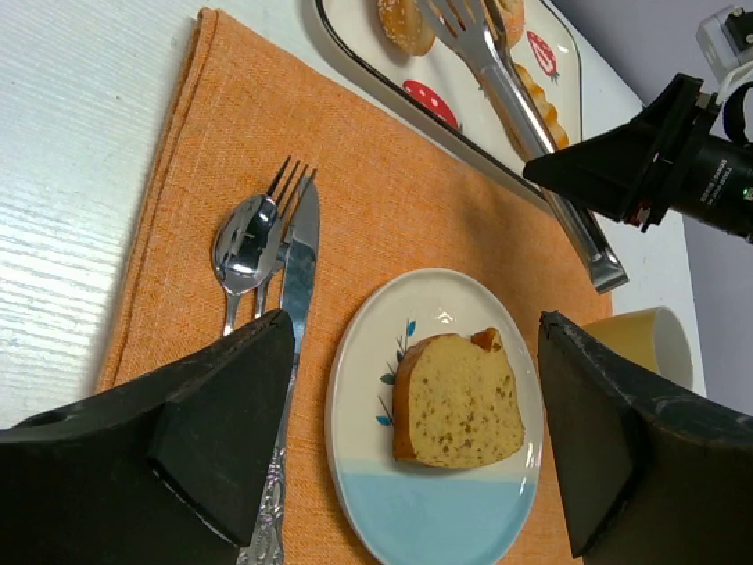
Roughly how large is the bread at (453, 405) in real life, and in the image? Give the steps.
Real size ≈ 8.4 cm
Edge pixels: (444, 334), (462, 466)
Size in the image = √((462 − 444)² + (466 − 334)²) = 133 px
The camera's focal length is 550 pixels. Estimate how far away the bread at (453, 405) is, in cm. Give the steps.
Depth = focal length × real size ÷ size in the image = 550 × 8.4 ÷ 133 = 34.7 cm
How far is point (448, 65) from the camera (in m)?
0.49
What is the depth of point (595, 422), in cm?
9.5
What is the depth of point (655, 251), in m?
0.76
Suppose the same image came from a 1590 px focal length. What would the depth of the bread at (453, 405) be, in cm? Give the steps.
Depth = focal length × real size ÷ size in the image = 1590 × 8.4 ÷ 133 = 100.4 cm
